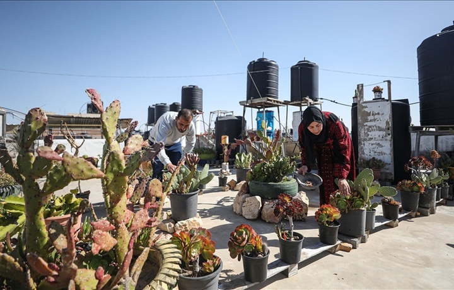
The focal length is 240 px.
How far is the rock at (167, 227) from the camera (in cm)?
286.9
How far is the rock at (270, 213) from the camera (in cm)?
326.2
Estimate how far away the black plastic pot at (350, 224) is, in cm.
254.9
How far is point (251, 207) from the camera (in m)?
3.379
